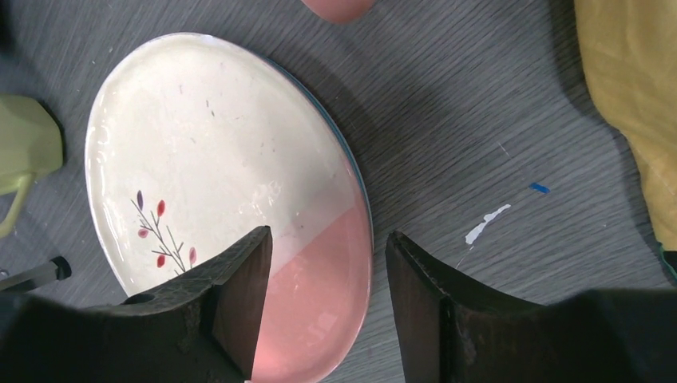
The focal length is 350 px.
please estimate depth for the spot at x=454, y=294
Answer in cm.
7.8
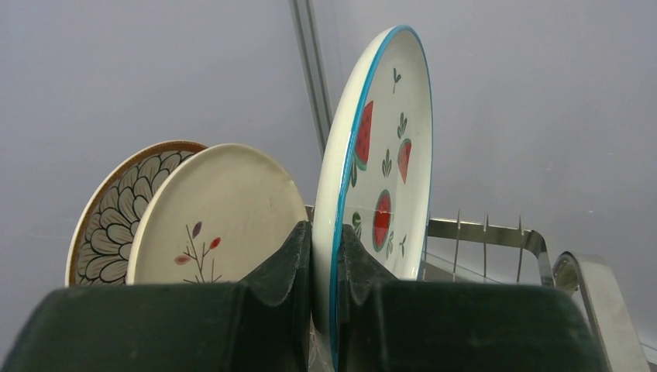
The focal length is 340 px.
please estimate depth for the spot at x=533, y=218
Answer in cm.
55.2
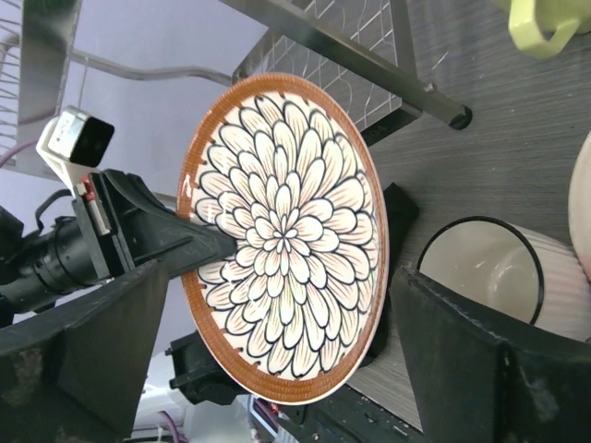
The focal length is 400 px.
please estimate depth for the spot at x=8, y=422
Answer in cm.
6.4
